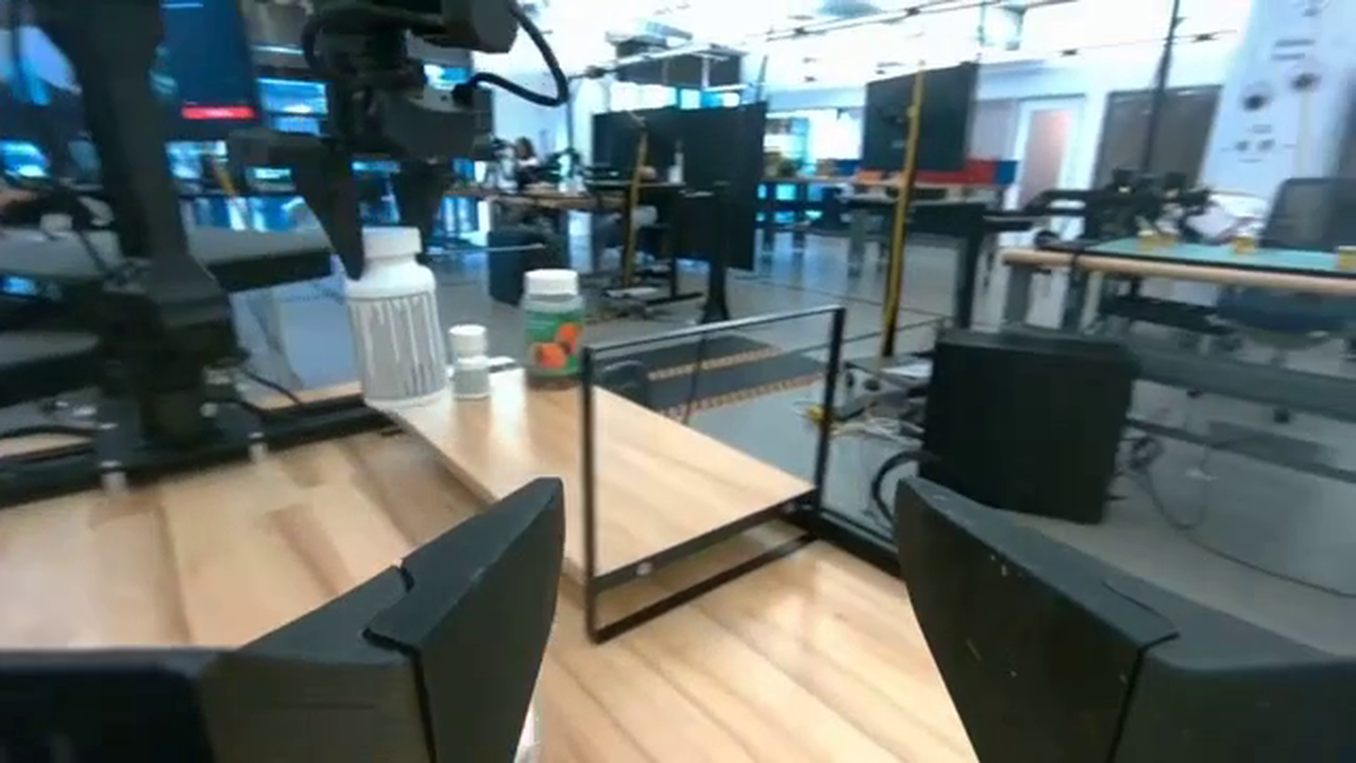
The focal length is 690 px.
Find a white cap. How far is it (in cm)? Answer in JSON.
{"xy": [547, 282], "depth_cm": 68.2}
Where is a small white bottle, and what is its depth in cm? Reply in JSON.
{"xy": [469, 342], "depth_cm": 66.6}
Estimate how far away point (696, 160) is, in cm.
418.4
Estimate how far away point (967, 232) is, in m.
2.805
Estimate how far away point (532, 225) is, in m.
4.630
